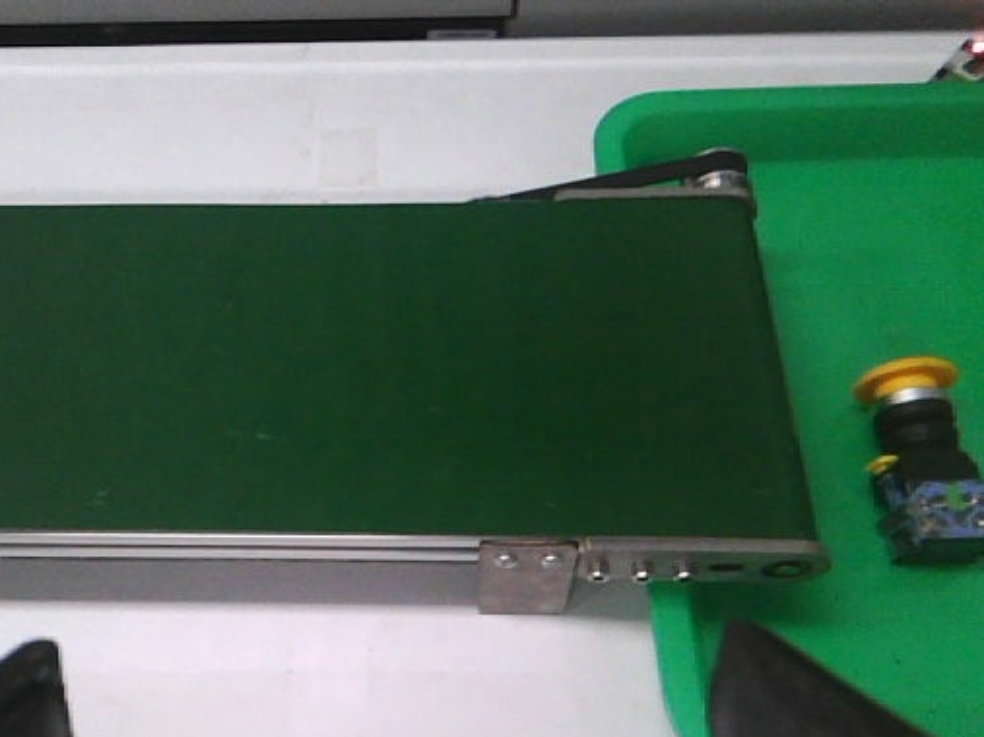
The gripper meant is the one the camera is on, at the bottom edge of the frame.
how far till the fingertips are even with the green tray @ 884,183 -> 38.1 cm.
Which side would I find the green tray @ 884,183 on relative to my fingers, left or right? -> Right.
